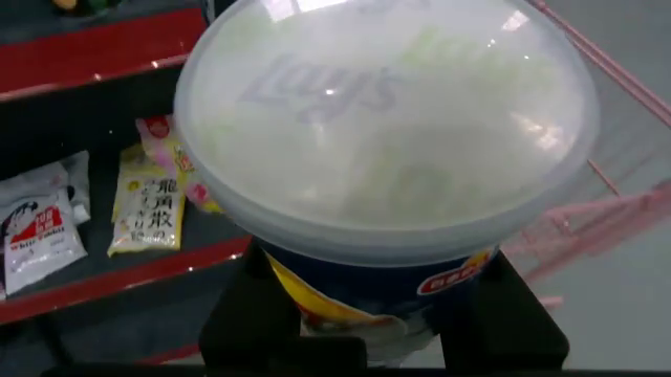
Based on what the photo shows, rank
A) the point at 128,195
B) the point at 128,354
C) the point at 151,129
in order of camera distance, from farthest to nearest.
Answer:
the point at 128,354, the point at 128,195, the point at 151,129

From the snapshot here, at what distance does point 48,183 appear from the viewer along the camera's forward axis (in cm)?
66.9

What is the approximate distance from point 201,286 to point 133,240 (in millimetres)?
429

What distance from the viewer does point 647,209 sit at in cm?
37.7

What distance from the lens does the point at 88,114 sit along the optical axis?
677 mm

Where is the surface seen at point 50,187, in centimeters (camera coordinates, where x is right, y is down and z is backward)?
(-54.5, -0.2, -66.3)

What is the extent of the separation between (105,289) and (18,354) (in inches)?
23.71

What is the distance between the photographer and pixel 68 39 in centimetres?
28.3

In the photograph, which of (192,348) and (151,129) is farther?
(192,348)

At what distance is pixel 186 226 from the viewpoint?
2.133ft

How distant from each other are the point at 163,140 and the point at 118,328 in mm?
703

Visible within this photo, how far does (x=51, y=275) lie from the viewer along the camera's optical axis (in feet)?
2.02

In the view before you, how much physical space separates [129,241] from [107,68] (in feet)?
1.36

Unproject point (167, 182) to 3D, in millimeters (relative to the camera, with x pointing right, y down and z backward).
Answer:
(-328, -12, -682)

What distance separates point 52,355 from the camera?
93.1 centimetres

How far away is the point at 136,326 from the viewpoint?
0.96 meters

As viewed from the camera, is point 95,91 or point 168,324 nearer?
point 95,91

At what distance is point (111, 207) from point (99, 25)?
19.85 inches

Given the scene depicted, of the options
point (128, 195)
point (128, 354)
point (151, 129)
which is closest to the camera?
point (151, 129)

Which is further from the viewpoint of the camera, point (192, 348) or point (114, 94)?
point (192, 348)

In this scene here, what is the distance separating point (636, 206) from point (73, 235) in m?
0.86

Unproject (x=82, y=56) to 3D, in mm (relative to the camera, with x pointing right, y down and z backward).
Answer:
(-212, -113, -291)

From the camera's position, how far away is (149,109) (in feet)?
2.30
